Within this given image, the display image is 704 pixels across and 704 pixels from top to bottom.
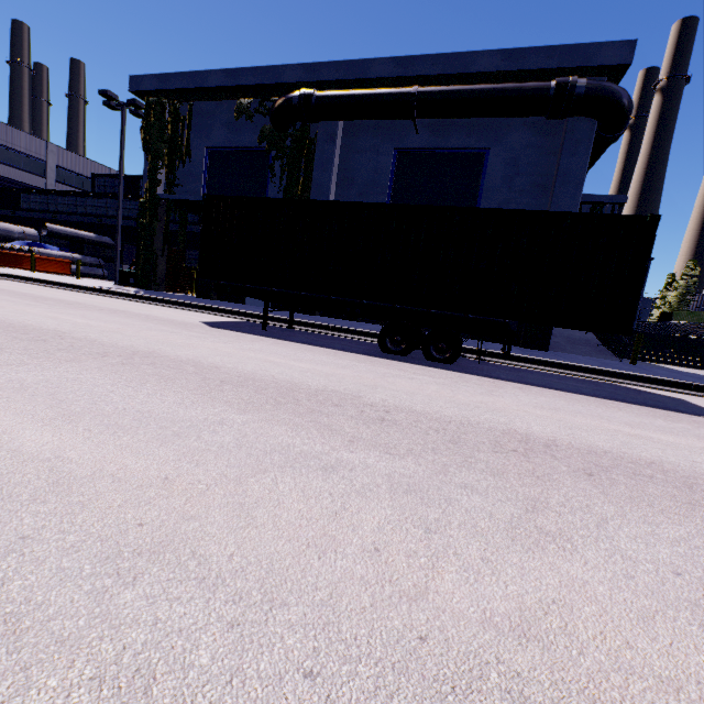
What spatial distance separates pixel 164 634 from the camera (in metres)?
1.12

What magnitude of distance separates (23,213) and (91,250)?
9.77 metres

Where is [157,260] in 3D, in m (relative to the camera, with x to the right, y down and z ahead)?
(-10.83, -5.12, 19.64)

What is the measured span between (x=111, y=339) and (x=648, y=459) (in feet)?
24.0

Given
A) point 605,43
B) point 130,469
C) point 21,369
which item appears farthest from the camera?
point 605,43

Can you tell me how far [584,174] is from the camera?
42.4ft

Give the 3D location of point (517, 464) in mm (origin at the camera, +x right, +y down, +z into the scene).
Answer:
(1354, 922, 2879)

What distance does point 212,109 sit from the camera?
17.9 m

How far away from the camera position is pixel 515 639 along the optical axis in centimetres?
127

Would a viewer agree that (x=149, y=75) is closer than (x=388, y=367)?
No

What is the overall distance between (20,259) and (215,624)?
35.1 m

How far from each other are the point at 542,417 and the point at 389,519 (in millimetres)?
3476

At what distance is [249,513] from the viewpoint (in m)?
1.78

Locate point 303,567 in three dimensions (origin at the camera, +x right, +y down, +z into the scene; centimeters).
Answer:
(-21, 90, 148)

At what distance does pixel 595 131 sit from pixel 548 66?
2.85 meters

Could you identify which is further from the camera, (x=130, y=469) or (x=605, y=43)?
(x=605, y=43)

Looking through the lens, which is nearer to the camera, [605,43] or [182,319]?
[182,319]

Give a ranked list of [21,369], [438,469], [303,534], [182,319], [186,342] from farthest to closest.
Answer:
[182,319]
[186,342]
[21,369]
[438,469]
[303,534]

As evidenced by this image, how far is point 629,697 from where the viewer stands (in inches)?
44.2

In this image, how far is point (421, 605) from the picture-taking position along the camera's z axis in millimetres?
1366

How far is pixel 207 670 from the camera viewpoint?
1.03 m

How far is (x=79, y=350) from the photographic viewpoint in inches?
185

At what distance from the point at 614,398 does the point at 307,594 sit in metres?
7.45
